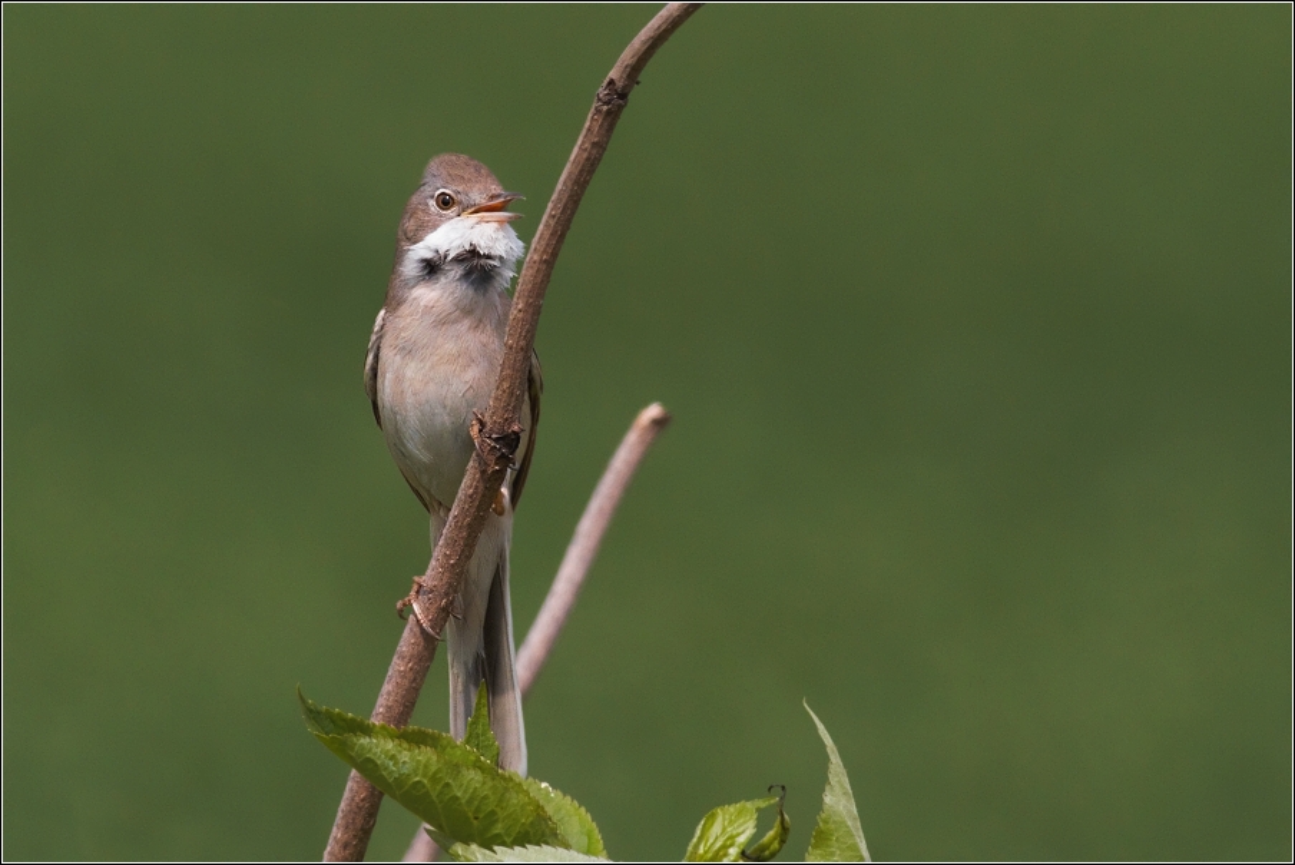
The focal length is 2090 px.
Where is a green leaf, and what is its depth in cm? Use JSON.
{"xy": [439, 781], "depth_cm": 44.8}
